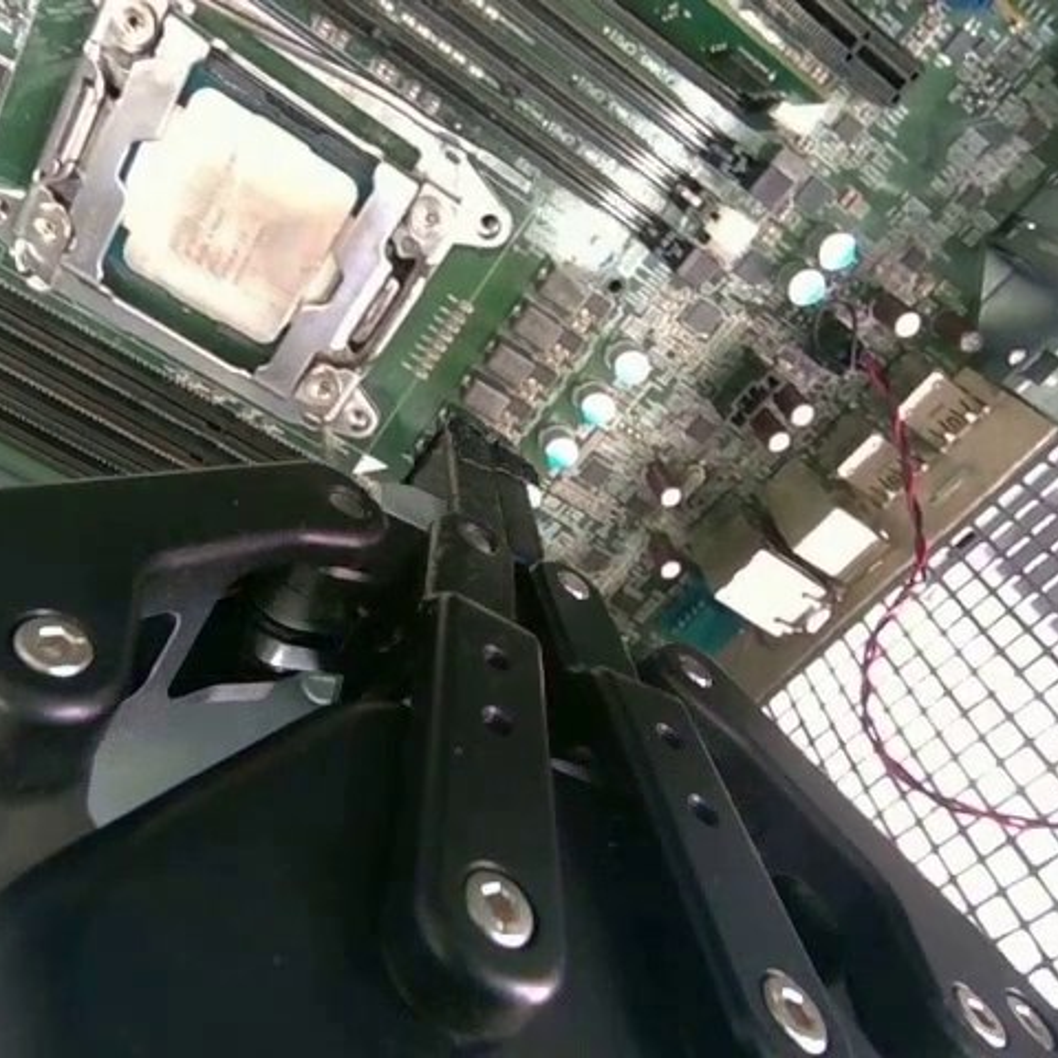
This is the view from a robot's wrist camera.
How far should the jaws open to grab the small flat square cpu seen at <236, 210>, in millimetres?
about 47 mm
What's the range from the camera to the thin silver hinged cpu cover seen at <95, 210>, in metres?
about 0.19 m
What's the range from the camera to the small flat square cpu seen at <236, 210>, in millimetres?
about 185 mm
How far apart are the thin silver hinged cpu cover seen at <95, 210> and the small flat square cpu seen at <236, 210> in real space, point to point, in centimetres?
about 3 cm
